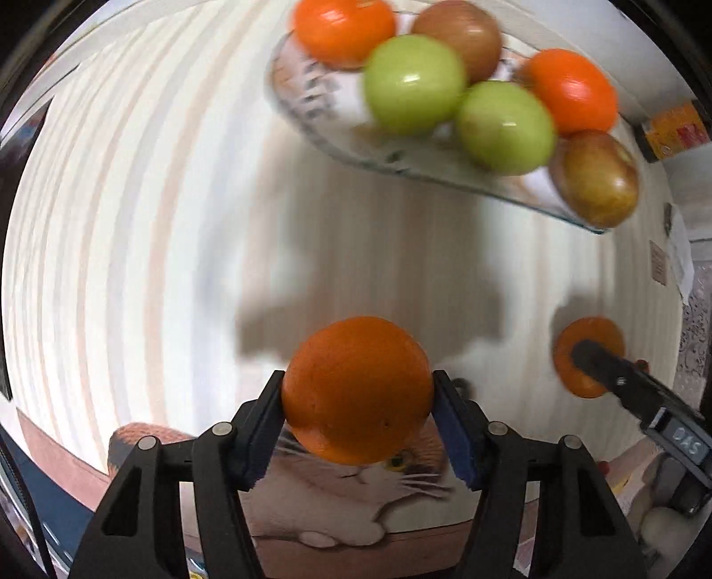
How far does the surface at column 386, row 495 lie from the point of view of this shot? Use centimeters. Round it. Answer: 14 centimeters.
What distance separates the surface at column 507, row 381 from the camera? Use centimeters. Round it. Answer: 15 centimeters.
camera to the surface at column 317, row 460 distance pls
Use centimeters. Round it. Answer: 14 centimeters.
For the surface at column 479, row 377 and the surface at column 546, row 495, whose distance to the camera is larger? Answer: The surface at column 479, row 377.
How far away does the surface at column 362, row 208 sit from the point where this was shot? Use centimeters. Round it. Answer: 14 centimeters.
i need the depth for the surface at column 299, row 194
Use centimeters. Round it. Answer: 13 centimeters.
